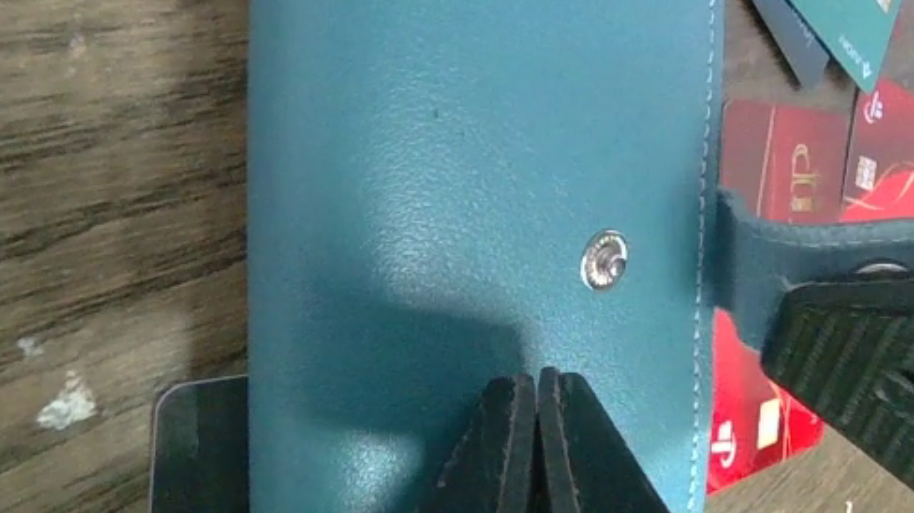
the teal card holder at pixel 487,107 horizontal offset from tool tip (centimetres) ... left by 0.6
